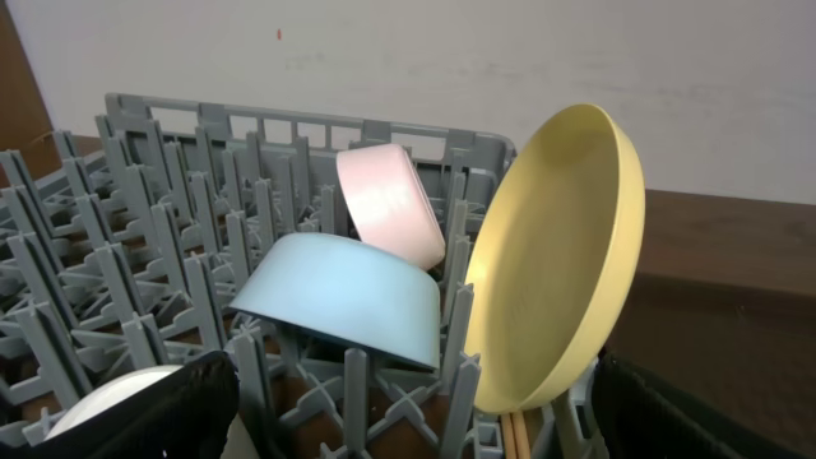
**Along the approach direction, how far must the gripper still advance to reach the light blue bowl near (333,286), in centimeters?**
8.8 cm forward.

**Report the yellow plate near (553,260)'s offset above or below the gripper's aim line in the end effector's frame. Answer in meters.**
The gripper's vertical error to the yellow plate near (553,260), expressed in its own frame, is 0.058 m down.

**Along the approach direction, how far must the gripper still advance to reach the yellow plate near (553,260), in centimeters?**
15.1 cm forward.

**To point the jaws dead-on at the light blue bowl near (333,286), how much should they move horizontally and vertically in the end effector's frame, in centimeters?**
Go 3.5 cm to the left and 3.4 cm down.

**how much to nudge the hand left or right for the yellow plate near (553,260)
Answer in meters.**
About 0.089 m to the right.

